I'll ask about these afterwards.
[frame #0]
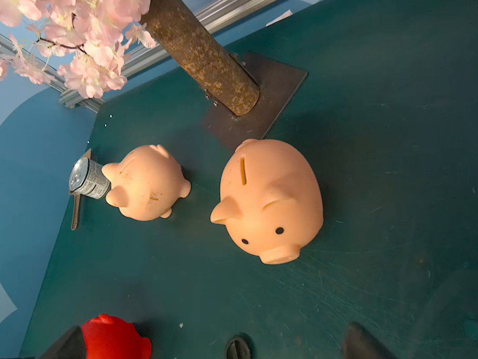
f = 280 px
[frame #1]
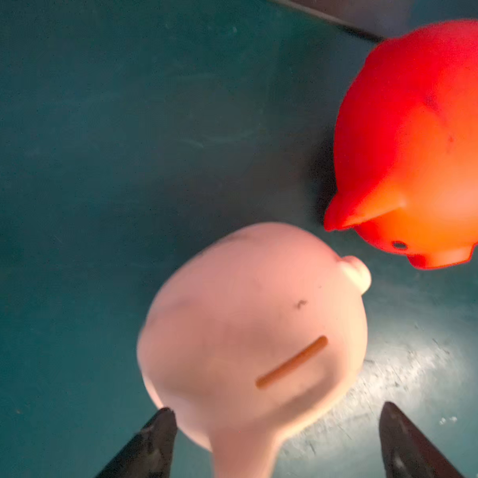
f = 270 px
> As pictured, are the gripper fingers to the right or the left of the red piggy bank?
left
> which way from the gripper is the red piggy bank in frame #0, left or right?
left
